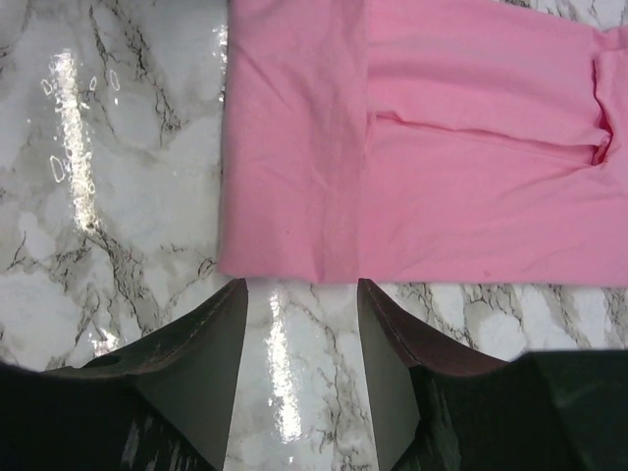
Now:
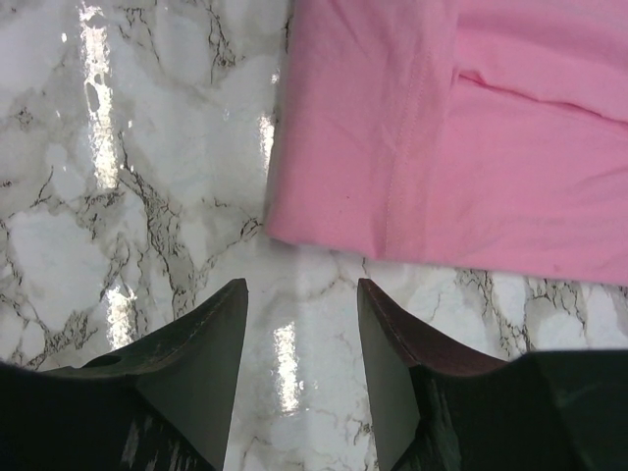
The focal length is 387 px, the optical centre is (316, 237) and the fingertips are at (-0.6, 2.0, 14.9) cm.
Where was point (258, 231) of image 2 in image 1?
[213, 269]
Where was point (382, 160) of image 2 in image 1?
[315, 196]
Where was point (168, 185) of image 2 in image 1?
[129, 238]
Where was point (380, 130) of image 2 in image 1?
[310, 171]
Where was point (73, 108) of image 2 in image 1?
[40, 180]
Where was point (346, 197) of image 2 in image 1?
[287, 232]
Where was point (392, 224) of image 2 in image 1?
[330, 251]
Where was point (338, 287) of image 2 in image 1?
[290, 311]
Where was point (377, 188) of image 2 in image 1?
[313, 221]
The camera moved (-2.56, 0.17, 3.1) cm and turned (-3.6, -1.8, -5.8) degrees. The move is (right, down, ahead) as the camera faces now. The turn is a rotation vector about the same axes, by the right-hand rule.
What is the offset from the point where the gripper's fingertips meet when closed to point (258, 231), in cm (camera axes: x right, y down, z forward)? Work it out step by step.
In image 1: (213, 269)
Lens distortion: small
Without the rotation = (213, 269) rotated by (3.6, 1.8, 5.8) degrees = (225, 235)
Parallax in x = 225 - 258 = -33 px
Pixels from centre = 225 - 316 = -91 px
Depth = (focal length × move right - pixels from centre × move ahead) / parallax = (387 × (-2.56) - (-91) × 3.1) / (-33) = (-990.72 - (-282.1)) / (-33) = -708.62 / (-33) = 21.5 cm
Right of the camera = (x - centre x) × depth / focal length = (258 - 316) × 21.5 / 387 = -3.2 cm
Down from the camera = (y - centre y) × depth / focal length = (231 - 237) × 21.5 / 387 = -0.3 cm
Offset = (right, down, depth) - fingertips = (-3.2, -0.3, 21.5) - (-0.6, 2.0, 14.9) = (-2.6, -2.3, 6.6) cm
Is that point where the fingertips would close? no
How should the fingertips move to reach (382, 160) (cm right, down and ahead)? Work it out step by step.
In image 1: (315, 196)
Lens distortion: small
Without the rotation = (315, 196) rotated by (3.6, 1.8, 5.8) degrees = (333, 172)
Parallax in x = 333 - 382 = -49 px
Pixels from centre = 333 - 316 = 17 px
Depth = (focal length × move right - pixels from centre × move ahead) / parallax = (387 × (-2.56) - 17 × 3.1) / (-49) = (-990.72 - 52.7) / (-49) = -1043.42 / (-49) = 21.3 cm
Right of the camera = (x - centre x) × depth / focal length = (382 - 316) × 21.3 / 387 = 3.6 cm
Down from the camera = (y - centre y) × depth / focal length = (160 - 237) × 21.3 / 387 = -4.2 cm
Offset = (right, down, depth) - fingertips = (3.6, -4.2, 21.3) - (-0.6, 2.0, 14.9) = (4.2, -6.2, 6.4) cm
Is that point where the fingertips would close? no
